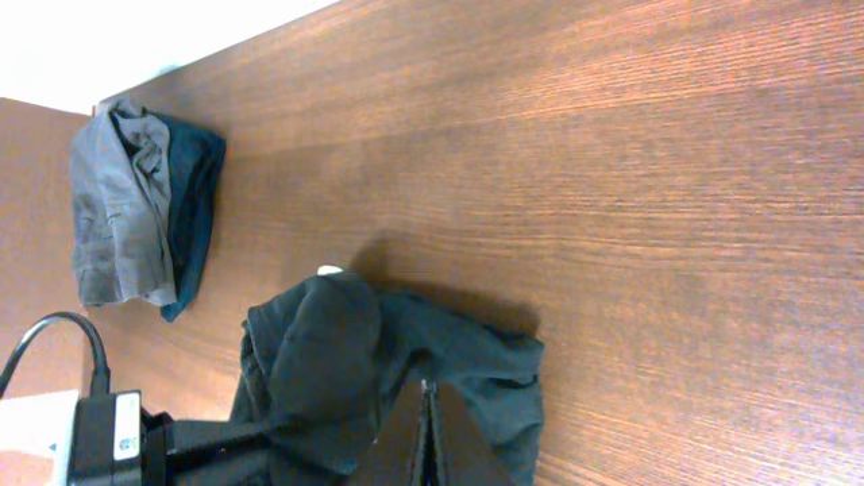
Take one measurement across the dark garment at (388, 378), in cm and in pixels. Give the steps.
Real size ≈ 20.4 cm
Edge pixels: (240, 378), (537, 378)
Size in pixels = 537 - 240 = 297 px
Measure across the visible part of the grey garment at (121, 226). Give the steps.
Real size ≈ 24.3 cm
Edge pixels: (116, 103), (125, 300)
Size in pixels = √((125 - 116)² + (300 - 103)²) = 197 px
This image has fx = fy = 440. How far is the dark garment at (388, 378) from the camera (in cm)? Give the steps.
Distance = focal length · real size / size in pixels = 440 · 20.4 / 297 = 30.2 cm
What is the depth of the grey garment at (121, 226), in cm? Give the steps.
Distance = focal length · real size / size in pixels = 440 · 24.3 / 197 = 54.3 cm
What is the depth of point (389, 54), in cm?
40.4
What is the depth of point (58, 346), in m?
0.844
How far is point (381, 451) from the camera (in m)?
0.063
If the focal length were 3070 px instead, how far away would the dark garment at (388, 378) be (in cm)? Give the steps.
Distance = focal length · real size / size in pixels = 3070 · 20.4 / 297 = 210.9 cm
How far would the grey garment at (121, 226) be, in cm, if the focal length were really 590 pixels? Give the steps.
Distance = focal length · real size / size in pixels = 590 · 24.3 / 197 = 72.8 cm
